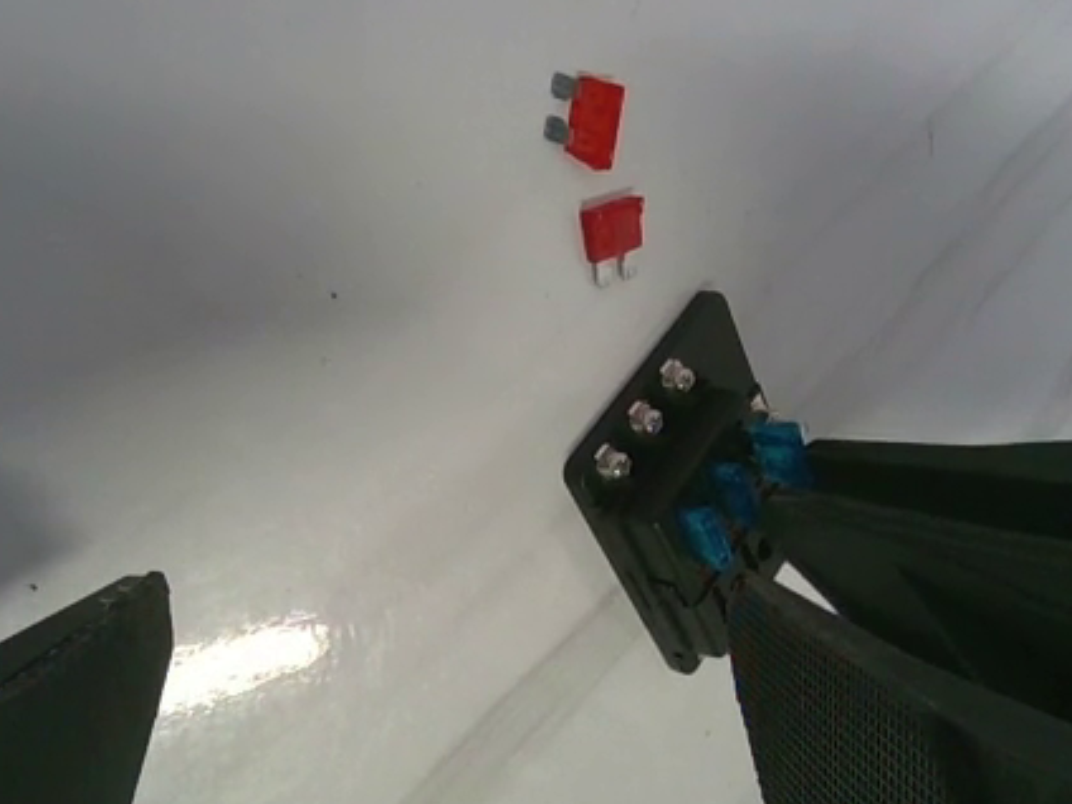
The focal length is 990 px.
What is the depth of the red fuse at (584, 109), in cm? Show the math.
Real size: about 1.8 cm
Edge pixels: (577, 157), (590, 77)
Apparent size = sqrt((590 - 577)^2 + (157 - 77)^2) = 81 px
Depth = focal length * real size / apparent size = 990 * 1.8 / 81 = 22.0 cm
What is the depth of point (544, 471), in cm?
23.4
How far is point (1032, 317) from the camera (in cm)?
42.8
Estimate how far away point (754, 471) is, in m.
0.252
